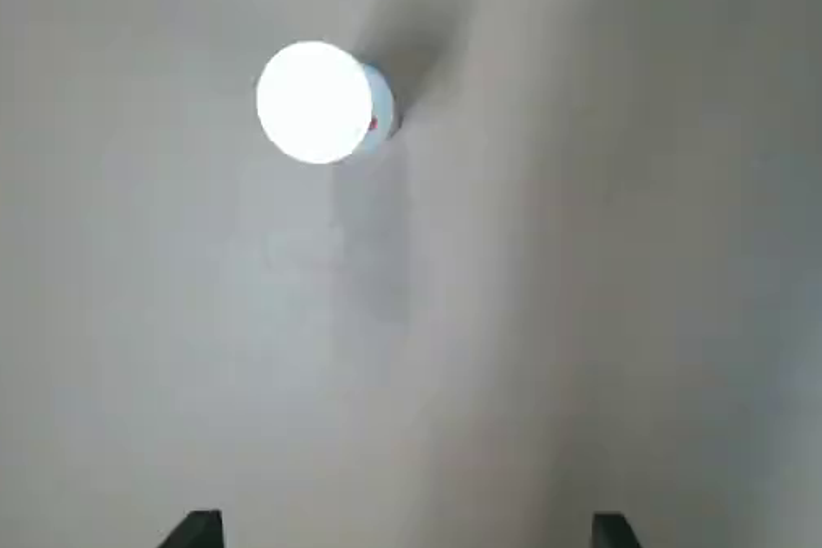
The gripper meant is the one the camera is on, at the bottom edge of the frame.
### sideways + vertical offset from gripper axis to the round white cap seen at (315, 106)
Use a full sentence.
The sideways and vertical offset from the gripper's axis to the round white cap seen at (315, 106) is 61 mm left and 137 mm up.

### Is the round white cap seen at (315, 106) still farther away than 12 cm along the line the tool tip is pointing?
yes

